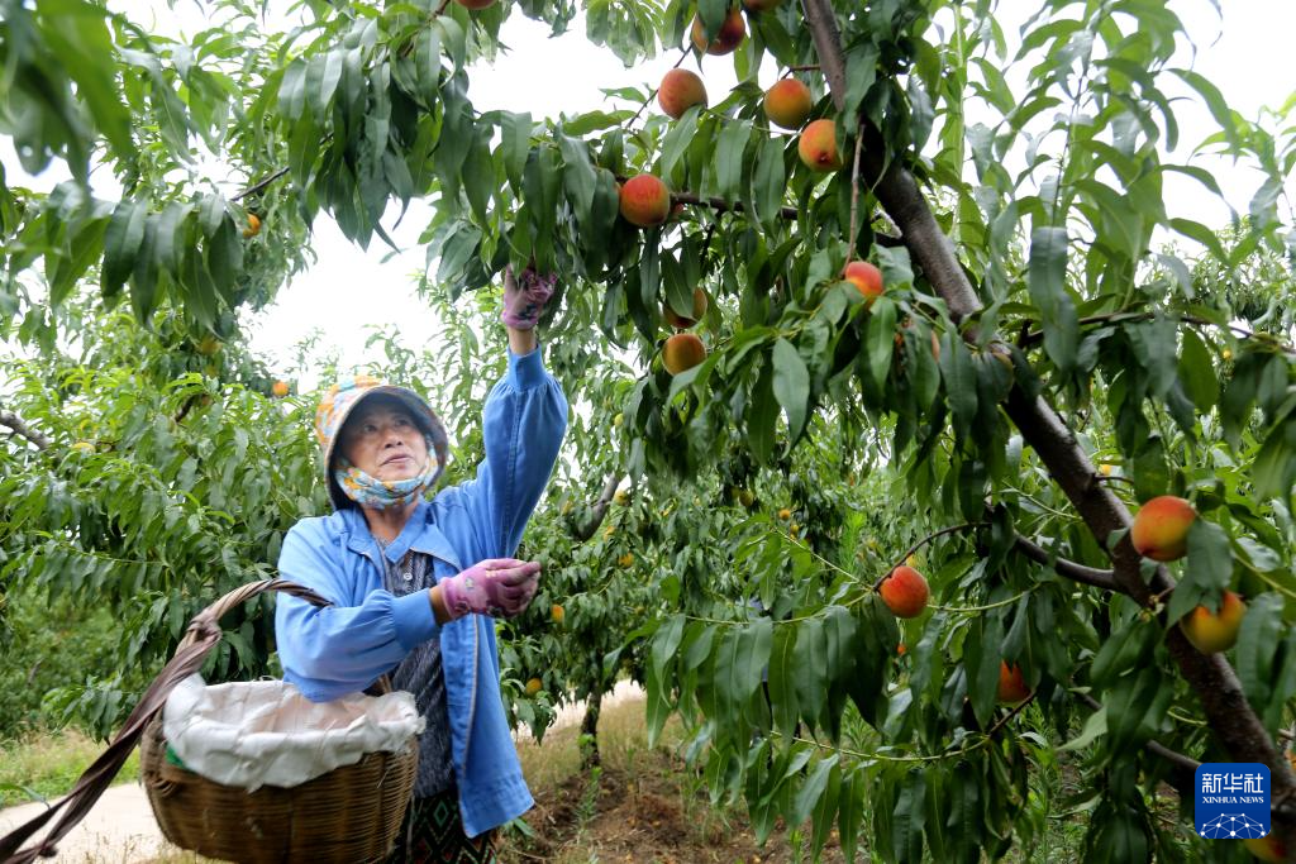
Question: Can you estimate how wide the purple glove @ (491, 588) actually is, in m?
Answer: 0.104 m.

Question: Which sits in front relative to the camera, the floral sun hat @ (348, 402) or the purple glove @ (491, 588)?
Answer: The purple glove.

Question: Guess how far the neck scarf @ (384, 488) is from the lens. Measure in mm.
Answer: 2776 mm.

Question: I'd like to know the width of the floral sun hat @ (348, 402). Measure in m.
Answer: 0.275 m.

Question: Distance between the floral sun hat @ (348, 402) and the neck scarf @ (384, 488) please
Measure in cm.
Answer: 22.3 cm.

